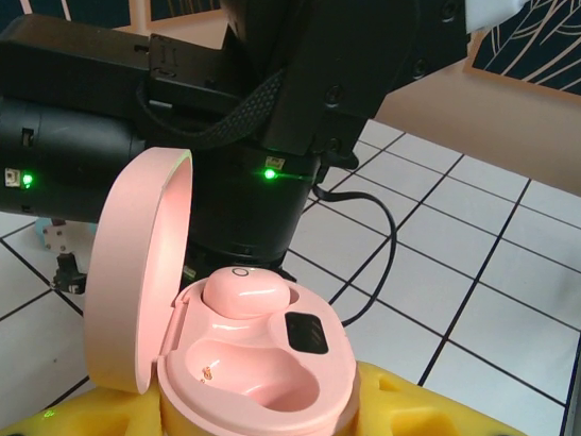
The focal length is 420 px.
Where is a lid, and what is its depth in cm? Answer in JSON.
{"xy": [140, 239], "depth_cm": 6.3}
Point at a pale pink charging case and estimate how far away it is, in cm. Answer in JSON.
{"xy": [259, 411], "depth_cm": 6.9}
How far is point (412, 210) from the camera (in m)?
0.534
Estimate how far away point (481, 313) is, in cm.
40.6
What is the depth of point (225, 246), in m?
0.172
